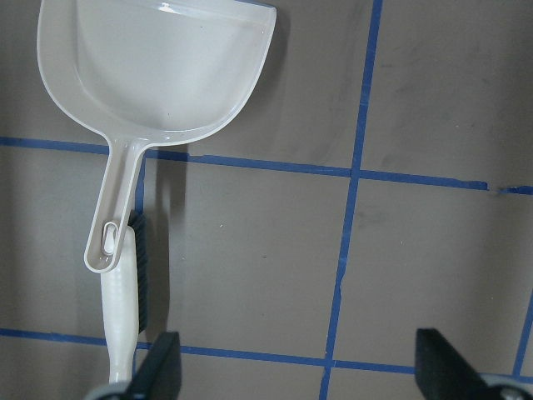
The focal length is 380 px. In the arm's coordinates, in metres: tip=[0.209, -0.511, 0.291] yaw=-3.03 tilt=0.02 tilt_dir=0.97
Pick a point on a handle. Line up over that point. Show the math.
Handle: pixel (115, 199)
Going straight down, the gripper lands at: (283, 221)
Error right in the picture: about -0.165 m
Error up in the picture: about 0.037 m
Picture right, in the arm's axes = (cos(yaw), sin(yaw)) = (cos(-3.03), sin(-3.03)) = (-0.994, -0.111)
Picture up, in the arm's axes = (-sin(yaw), cos(yaw)) = (0.111, -0.994)
Move = error right * picture right + error up * picture up = -0.165 * (-0.994, -0.111) + 0.037 * (0.111, -0.994) = (0.168, -0.018) m
Target = tip + move = (0.209, -0.511) + (0.168, -0.018) = (0.377, -0.529) m
Distance to move = sqrt(0.168^2 + (-0.018)^2) = 0.169 m
Lined up before the move (within 0.02 m)? 0.169 >= 0.02, so no
